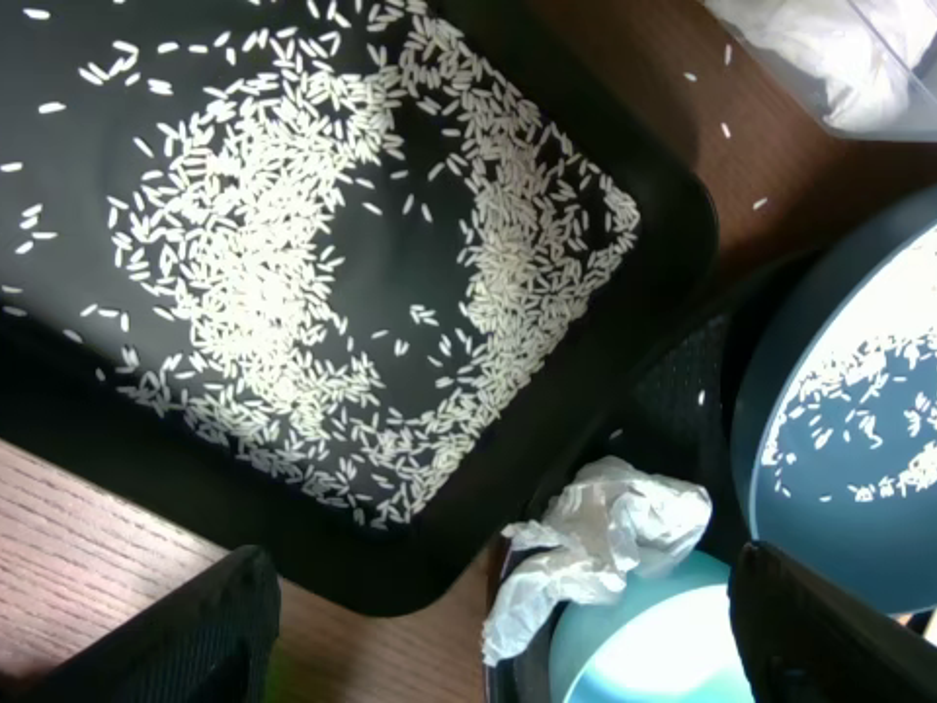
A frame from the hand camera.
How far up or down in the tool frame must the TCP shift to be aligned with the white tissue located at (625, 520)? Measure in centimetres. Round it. 9 cm down
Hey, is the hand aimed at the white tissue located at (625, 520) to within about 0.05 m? No
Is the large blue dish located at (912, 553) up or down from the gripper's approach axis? Down
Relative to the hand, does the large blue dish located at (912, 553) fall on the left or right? Right
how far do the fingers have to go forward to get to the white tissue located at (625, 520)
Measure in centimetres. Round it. 12 cm
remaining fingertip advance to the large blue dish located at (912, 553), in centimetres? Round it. 16 cm
